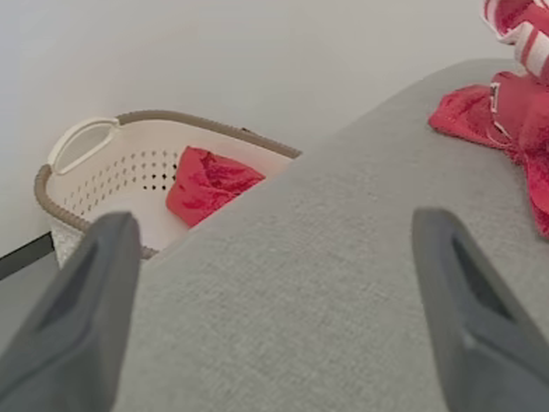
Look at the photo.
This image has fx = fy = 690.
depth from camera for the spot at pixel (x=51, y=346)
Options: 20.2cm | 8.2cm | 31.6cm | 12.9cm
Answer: 8.2cm
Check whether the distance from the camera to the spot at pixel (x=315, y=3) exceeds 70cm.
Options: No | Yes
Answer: Yes
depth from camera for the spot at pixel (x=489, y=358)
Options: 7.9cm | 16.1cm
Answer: 7.9cm
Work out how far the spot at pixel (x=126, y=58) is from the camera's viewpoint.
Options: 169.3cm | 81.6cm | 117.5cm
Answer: 81.6cm
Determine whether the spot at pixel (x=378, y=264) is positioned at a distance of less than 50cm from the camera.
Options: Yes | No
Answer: Yes
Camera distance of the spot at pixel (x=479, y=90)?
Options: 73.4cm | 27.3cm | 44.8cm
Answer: 44.8cm
